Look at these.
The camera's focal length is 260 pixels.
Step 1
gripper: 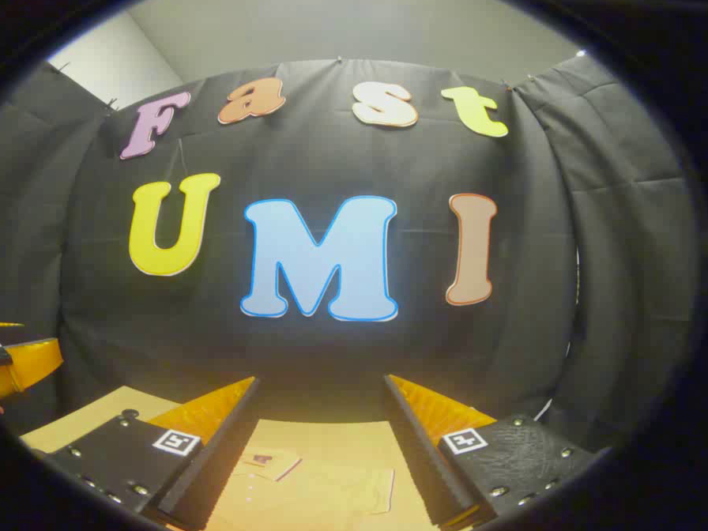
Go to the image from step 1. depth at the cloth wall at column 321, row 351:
20.6 inches
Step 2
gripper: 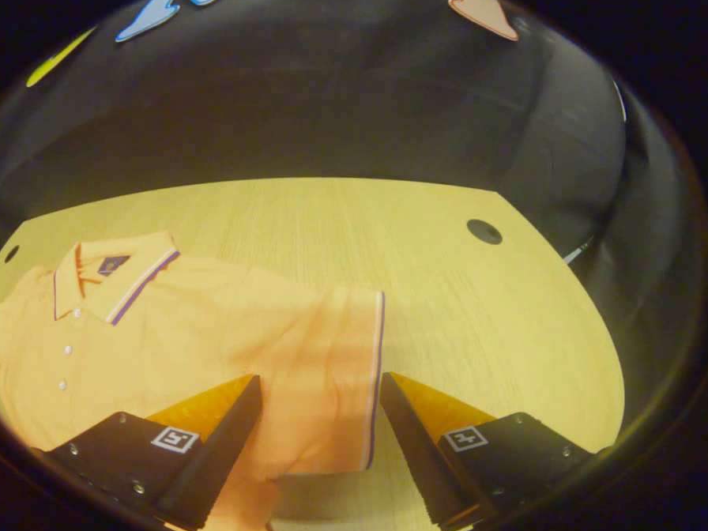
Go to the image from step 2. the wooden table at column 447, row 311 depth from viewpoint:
7.2 inches
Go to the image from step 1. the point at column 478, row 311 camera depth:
22.3 inches
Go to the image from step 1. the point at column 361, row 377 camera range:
21.1 inches
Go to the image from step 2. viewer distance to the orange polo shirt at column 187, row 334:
5.6 inches
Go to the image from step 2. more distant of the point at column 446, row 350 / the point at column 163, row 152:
The point at column 163, row 152
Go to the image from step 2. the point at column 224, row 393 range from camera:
4.1 inches
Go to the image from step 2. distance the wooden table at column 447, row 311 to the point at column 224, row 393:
6.5 inches
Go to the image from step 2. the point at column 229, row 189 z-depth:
12.2 inches
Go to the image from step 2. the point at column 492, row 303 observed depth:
7.6 inches
